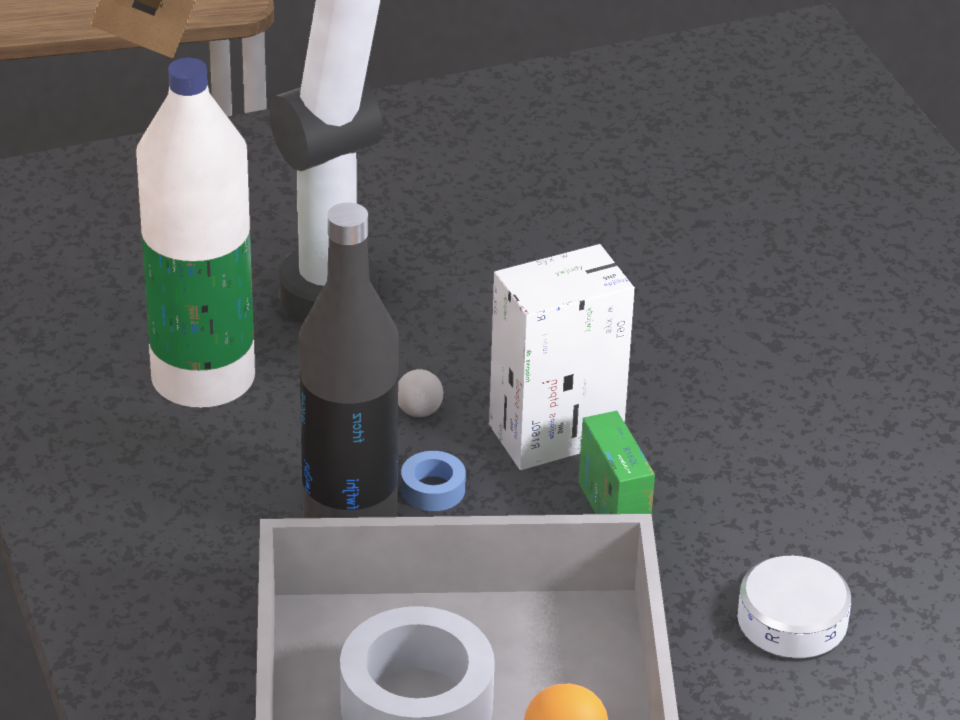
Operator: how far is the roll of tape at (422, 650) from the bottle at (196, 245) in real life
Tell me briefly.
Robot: ~0.39 m
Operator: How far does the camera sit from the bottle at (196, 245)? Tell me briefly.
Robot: Maybe 2.29 m.
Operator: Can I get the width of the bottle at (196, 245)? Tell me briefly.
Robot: Maybe 0.09 m.
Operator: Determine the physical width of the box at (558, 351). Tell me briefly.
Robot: 0.11 m or so.
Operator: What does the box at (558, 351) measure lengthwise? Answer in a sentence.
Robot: It's about 0.17 m long.
